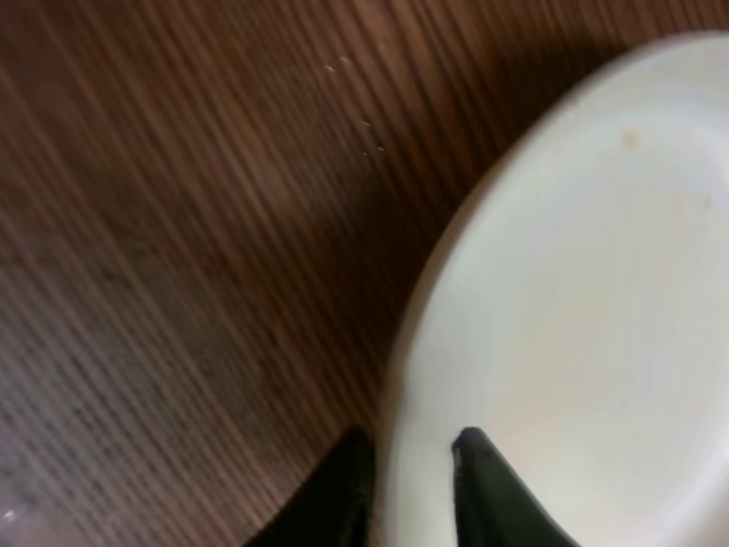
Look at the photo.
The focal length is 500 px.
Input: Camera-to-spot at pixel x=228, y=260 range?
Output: 136 mm
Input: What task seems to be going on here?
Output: The gripper seems to be about to grasp the rim of the white dish.
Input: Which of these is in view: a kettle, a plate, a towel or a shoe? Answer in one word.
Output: Plate
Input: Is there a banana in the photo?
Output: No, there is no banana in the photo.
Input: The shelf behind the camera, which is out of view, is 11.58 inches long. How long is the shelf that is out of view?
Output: The shelf is 11.58 inches long.
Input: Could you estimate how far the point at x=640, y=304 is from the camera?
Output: 156 mm
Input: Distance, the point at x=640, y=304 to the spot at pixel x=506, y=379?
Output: 54 mm
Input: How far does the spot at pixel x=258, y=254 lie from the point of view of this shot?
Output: 137 mm
